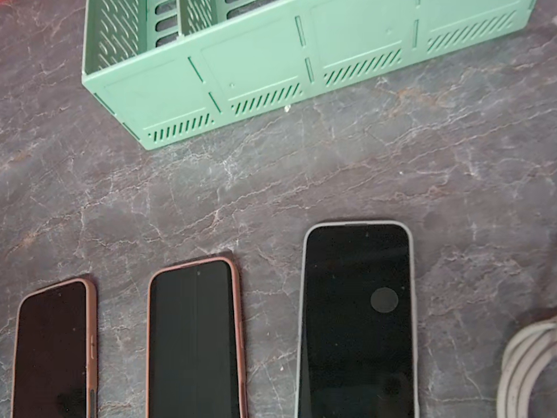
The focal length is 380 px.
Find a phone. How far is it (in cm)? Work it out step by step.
Location: (357, 406)
Opposite edges: (298, 351), (416, 351)
Apparent size = 416 - 298 = 118 px
Actual size: about 7.5 cm
Distance from the camera = focal length * actual size / apparent size = 380 * 7.5 / 118 = 24.2 cm
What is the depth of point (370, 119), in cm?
30.7
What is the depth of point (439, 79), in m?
0.300
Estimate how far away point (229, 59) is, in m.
0.285
